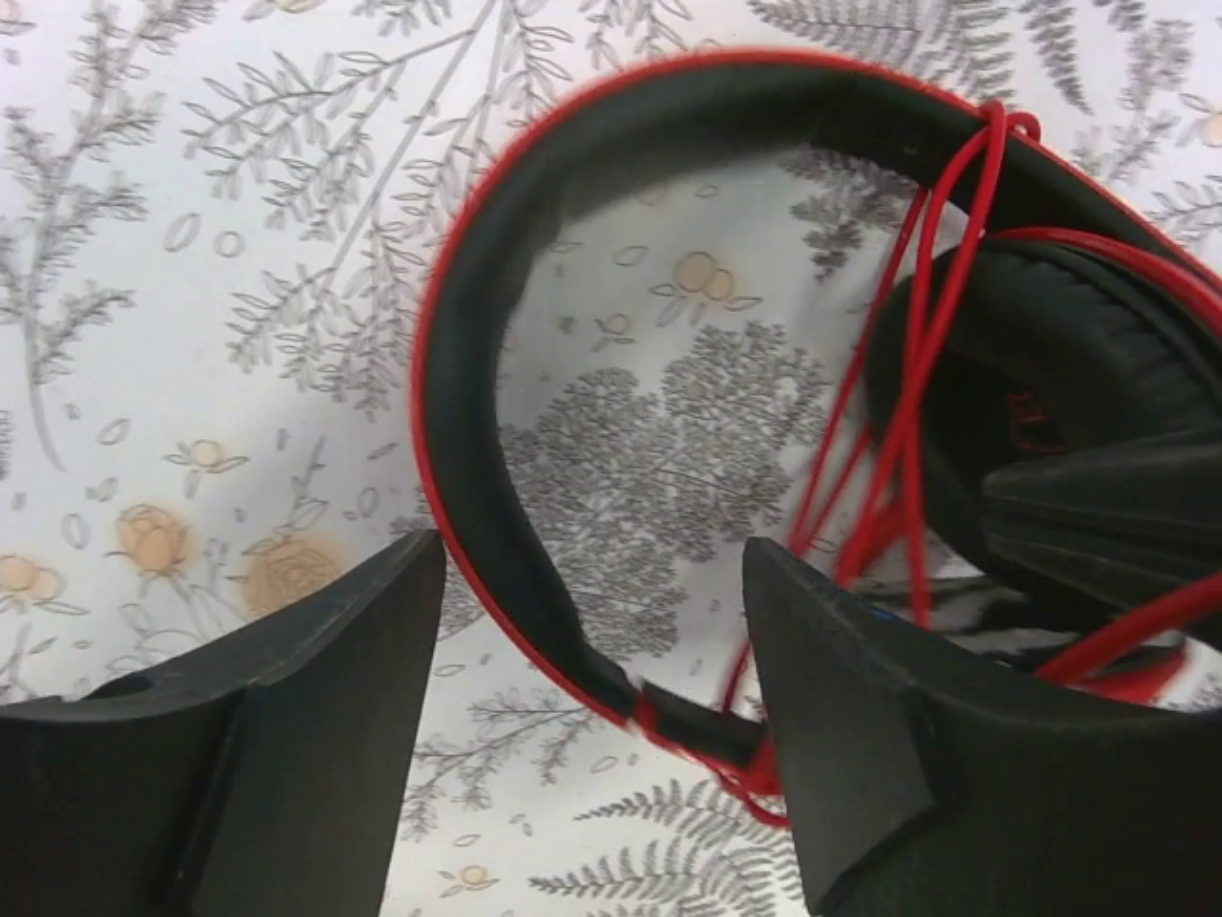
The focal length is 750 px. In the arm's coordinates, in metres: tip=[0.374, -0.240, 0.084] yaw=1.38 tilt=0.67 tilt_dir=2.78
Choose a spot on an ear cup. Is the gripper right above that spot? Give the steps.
Ear cup: pixel (1066, 354)
Where the gripper would land: (562, 479)
Offset right in the picture ~ 0.095 m
Offset up in the picture ~ 0.040 m
Picture right, in the arm's axes = (cos(yaw), sin(yaw)) = (cos(1.38), sin(1.38)) = (0.190, 0.982)
Picture up, in the arm's axes = (-sin(yaw), cos(yaw)) = (-0.982, 0.190)
Move = offset right * picture right + offset up * picture up = 0.095 * (0.190, 0.982) + 0.040 * (-0.982, 0.190) = (-0.021, 0.101) m
New position = tip + move = (0.374, -0.240) + (-0.021, 0.101) = (0.353, -0.139) m
Length of the move = sqrt((-0.021)**2 + 0.101**2) = 0.103 m
Lined up (within 0.02 m)? 0.103 >= 0.02, so no
